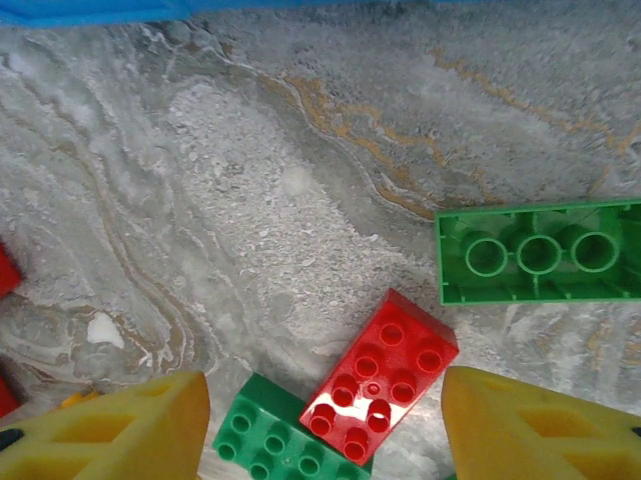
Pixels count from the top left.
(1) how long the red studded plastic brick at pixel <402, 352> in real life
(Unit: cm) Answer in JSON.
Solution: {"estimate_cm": 6.5}
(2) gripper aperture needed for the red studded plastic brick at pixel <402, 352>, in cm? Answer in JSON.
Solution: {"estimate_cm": 3.1}
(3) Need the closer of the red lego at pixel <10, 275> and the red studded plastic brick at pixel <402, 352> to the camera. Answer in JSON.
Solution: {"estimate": "red studded plastic brick"}
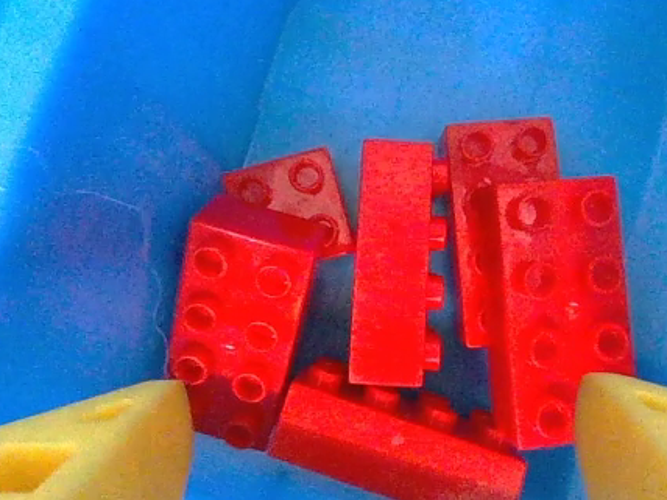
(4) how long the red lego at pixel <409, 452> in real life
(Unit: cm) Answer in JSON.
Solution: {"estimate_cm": 6.3}
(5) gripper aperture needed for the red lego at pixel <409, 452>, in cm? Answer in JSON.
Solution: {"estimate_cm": 2.5}
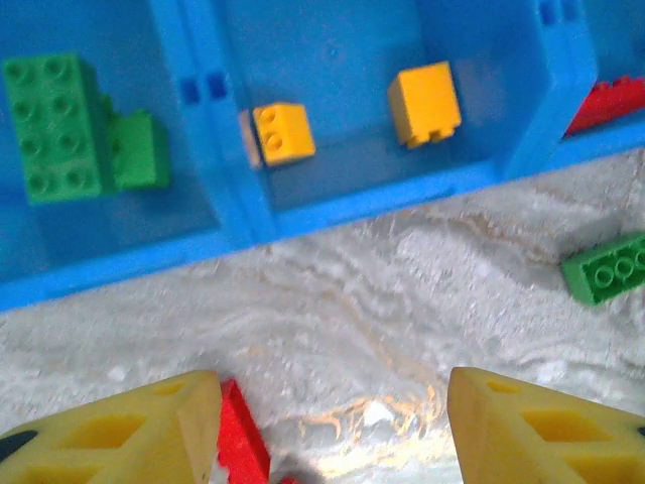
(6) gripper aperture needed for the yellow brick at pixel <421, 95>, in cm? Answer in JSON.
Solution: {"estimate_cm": 4.0}
